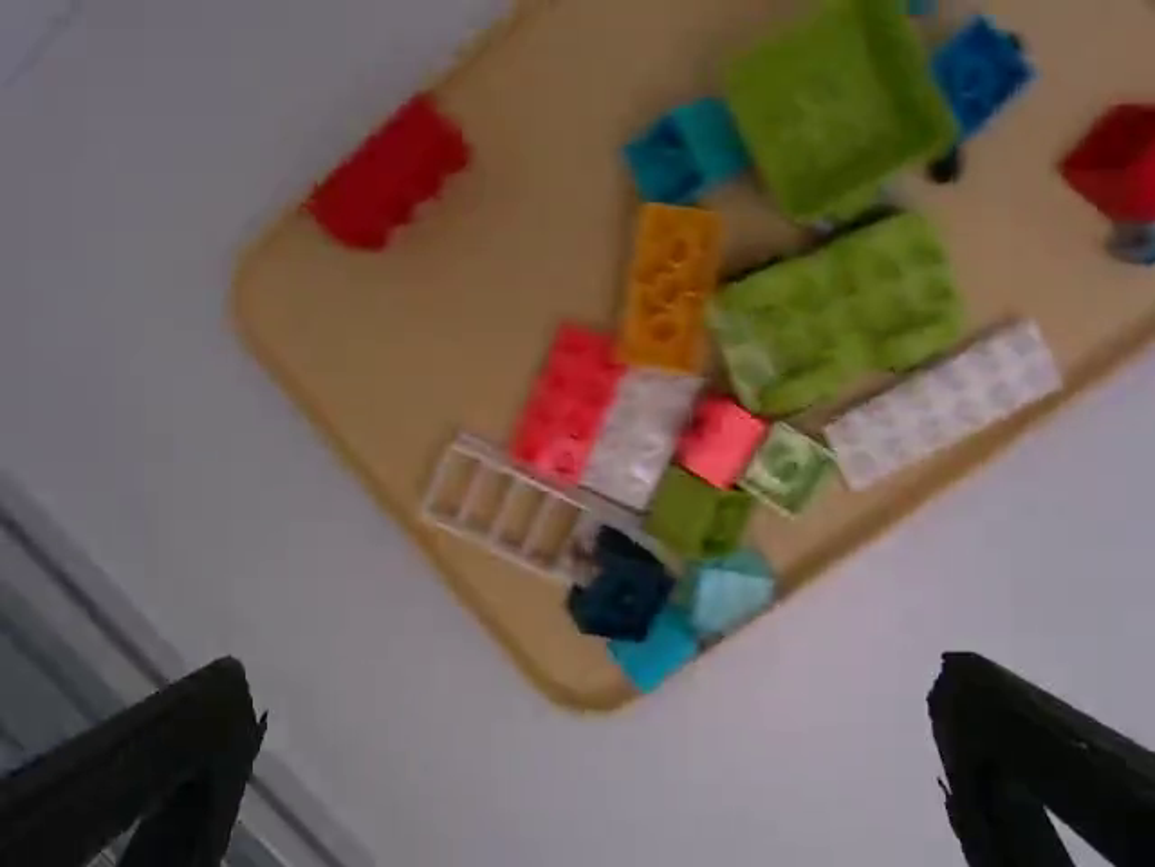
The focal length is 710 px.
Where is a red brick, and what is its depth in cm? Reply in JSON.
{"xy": [388, 170], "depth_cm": 27.1}
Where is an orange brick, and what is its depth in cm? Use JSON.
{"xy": [668, 286], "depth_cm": 28.2}
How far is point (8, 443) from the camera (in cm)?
33.3
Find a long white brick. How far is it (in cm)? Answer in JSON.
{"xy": [942, 403], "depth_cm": 29.7}
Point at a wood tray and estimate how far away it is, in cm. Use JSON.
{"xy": [361, 291], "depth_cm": 31.0}
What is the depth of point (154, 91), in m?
0.301
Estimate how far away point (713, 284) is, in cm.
30.0
